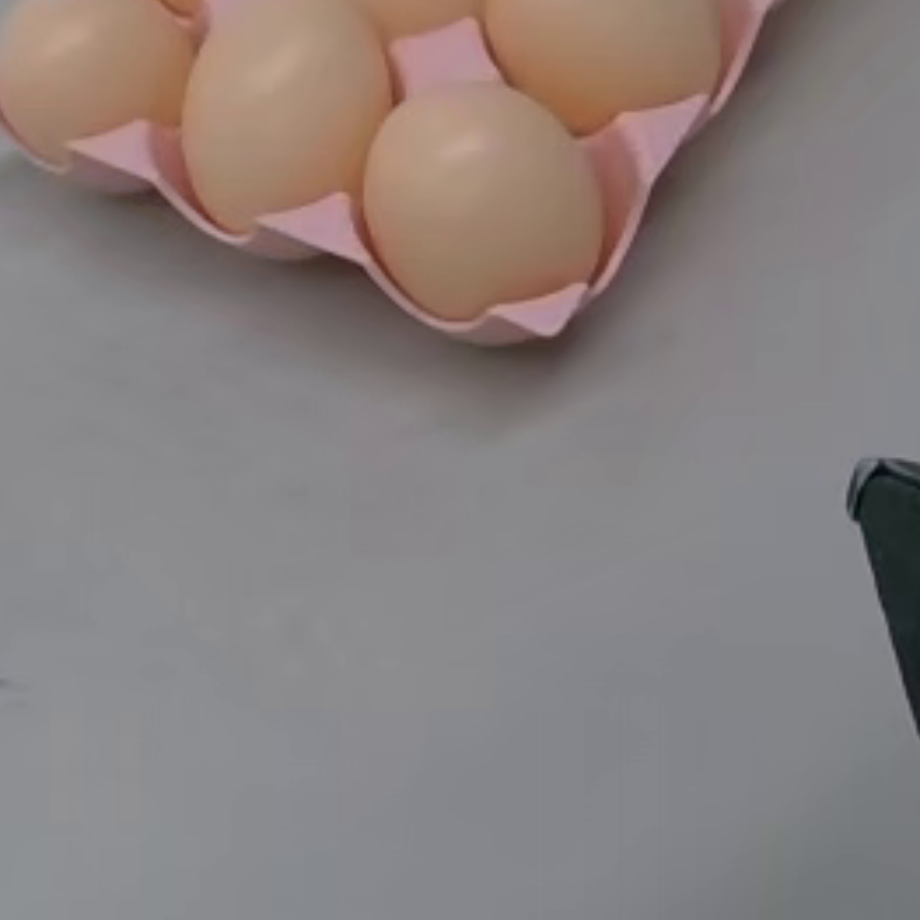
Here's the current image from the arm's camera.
Any idea how far the pale pink moulded egg carton at pixel (638, 141) is from the light orange-tan oval eggs at pixel (480, 194)?
31 millimetres

How much jaw opening does the light orange-tan oval eggs at pixel (480, 194) require?
38 millimetres

